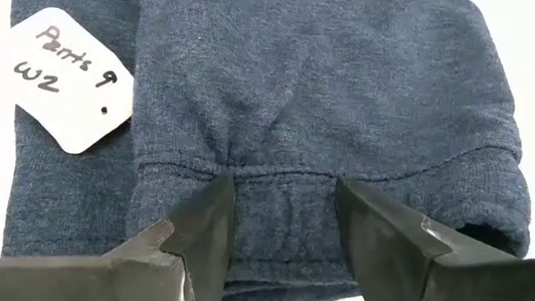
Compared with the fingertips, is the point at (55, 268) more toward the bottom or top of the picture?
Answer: bottom
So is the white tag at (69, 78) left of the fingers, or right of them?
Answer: left
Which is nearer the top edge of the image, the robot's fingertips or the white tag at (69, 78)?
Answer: the white tag at (69, 78)
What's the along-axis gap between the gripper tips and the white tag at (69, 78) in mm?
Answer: 35 mm
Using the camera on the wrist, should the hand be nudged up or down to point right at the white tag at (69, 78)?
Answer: up
